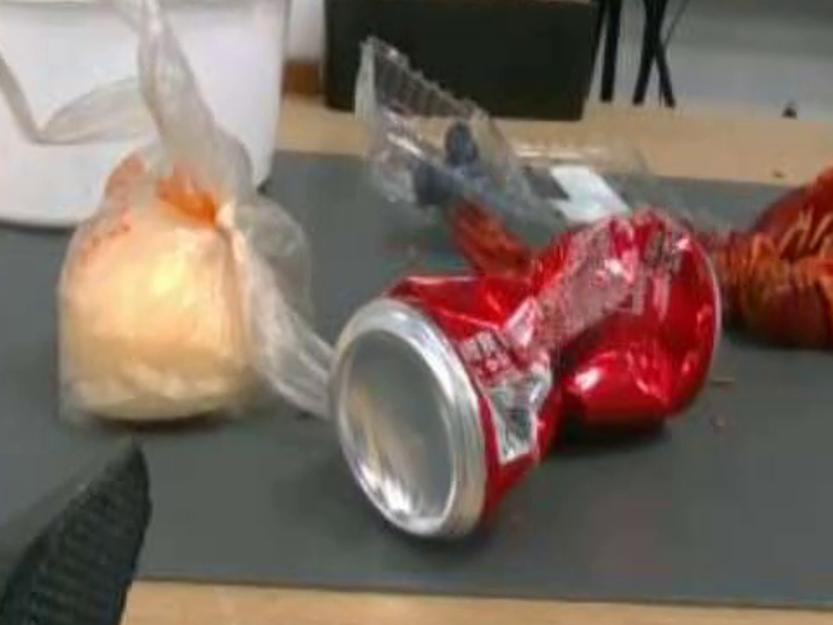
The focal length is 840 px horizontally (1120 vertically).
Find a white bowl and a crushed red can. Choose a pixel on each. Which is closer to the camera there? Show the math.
White bowl: at (68, 47), depth ~ 37.4 cm
Crushed red can: at (459, 376), depth ~ 21.9 cm
Comparison: 21.9 < 37.4
Answer: crushed red can
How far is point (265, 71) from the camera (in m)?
0.45
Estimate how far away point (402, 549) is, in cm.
24.5
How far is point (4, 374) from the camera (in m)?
0.31
